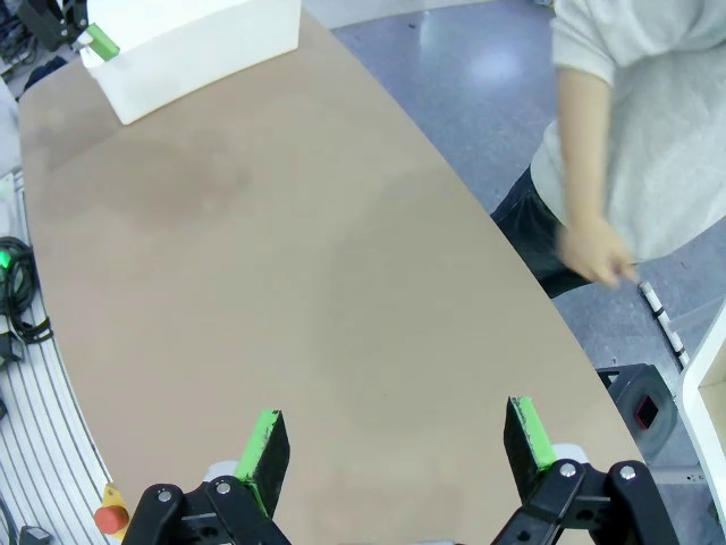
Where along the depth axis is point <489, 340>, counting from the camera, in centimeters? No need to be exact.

Estimated at 49 cm.

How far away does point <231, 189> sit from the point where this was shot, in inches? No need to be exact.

21 in or so.

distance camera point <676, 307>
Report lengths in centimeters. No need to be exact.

Somewhere near 153 cm.

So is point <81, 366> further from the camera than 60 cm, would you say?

No.

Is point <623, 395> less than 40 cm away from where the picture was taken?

No.

